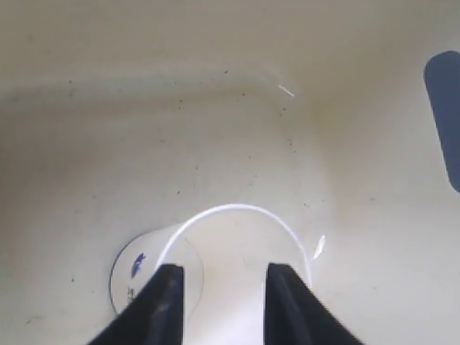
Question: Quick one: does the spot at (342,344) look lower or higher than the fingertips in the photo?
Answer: lower

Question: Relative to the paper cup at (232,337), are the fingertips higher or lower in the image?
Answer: higher

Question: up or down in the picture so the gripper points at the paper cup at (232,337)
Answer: down

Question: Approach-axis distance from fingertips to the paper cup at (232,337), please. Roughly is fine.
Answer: 8 centimeters

